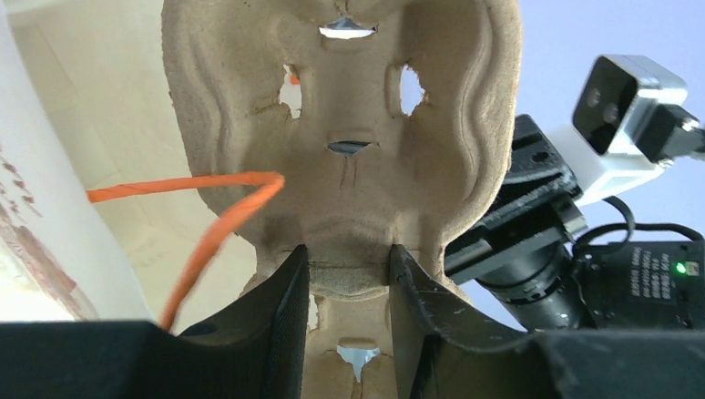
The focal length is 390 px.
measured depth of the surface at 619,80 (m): 0.189
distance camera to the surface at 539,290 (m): 0.239
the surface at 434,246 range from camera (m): 0.139
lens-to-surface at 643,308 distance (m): 0.212
